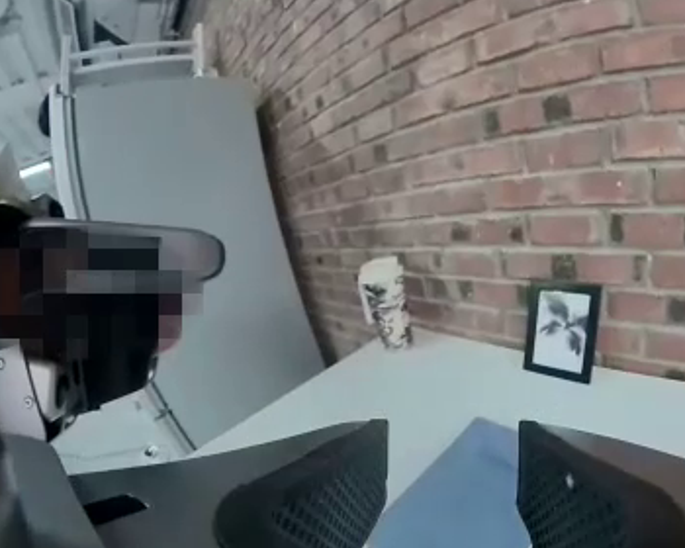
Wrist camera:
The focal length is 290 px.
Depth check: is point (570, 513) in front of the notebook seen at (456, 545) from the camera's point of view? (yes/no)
yes
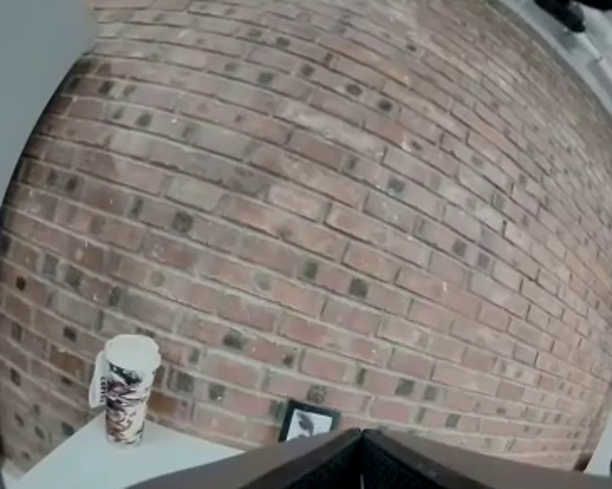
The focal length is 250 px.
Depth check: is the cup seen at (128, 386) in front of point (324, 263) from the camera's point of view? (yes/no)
yes
